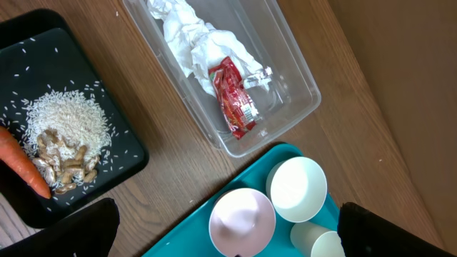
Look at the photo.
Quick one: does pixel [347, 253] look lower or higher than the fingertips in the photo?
lower
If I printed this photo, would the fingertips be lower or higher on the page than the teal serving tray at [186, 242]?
higher
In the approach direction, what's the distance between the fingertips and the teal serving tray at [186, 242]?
210 mm
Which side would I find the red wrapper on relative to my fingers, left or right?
right
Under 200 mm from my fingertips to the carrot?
no
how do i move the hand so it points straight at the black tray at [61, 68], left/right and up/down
left by 262 mm, up by 0 mm
